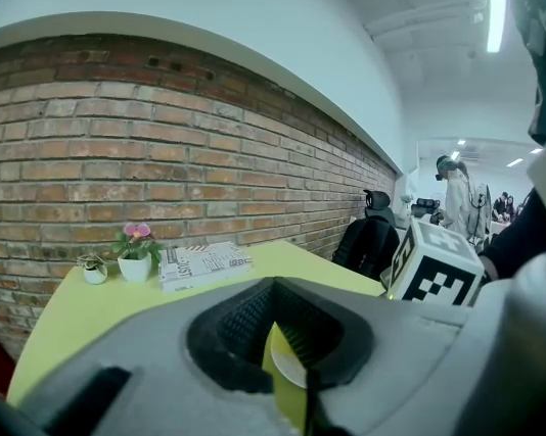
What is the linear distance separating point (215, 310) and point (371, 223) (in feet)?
2.780

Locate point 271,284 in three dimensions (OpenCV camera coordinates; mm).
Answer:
(-1, 46, 103)

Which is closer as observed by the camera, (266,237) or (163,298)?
(163,298)

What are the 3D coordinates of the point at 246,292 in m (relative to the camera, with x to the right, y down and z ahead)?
(-0.016, 0.047, 0.092)

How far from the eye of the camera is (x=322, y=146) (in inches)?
31.30

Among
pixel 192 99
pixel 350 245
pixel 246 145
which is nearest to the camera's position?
pixel 192 99

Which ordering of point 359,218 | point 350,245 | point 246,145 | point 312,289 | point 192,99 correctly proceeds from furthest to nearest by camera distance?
point 359,218
point 350,245
point 246,145
point 192,99
point 312,289

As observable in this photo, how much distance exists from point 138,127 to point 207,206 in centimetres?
32.4

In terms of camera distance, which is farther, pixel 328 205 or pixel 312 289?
pixel 328 205

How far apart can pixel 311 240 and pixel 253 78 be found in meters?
0.861

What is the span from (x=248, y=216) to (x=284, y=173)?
253mm

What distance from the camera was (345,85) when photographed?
620 millimetres

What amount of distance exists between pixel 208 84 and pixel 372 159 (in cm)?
155.3

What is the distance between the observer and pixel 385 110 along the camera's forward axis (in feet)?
3.657

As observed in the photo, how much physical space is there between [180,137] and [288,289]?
1.640 feet

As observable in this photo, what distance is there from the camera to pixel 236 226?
57.4 cm

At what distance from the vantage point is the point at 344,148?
3.096 ft

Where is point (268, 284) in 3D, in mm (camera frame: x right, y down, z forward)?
(-3, 46, 102)

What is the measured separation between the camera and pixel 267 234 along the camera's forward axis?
2.221ft

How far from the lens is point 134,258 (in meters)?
0.288

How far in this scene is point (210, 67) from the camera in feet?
1.187

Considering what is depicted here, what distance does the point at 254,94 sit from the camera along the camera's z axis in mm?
486

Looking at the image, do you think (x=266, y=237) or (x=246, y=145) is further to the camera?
(x=266, y=237)
